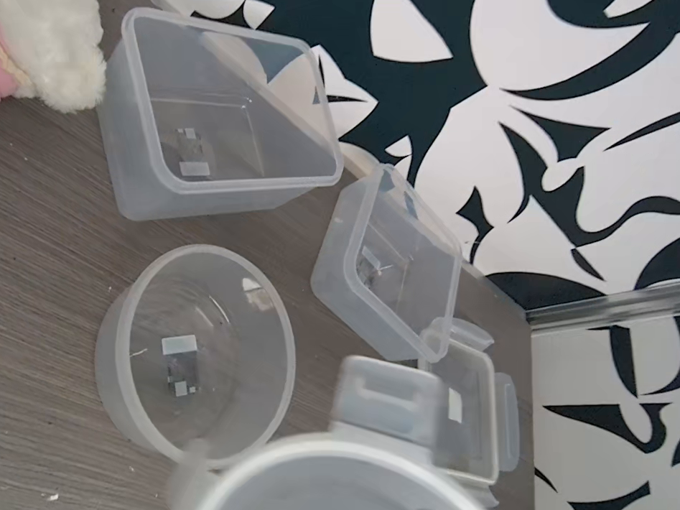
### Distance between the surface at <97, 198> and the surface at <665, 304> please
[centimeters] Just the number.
84.9

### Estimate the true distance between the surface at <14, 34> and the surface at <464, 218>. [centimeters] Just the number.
65.1

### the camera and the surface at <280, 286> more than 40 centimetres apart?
yep

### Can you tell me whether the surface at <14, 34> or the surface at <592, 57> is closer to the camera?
surface at <14, 34>

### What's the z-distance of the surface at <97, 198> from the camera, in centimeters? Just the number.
39.3

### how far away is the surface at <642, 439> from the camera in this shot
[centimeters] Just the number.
81.5

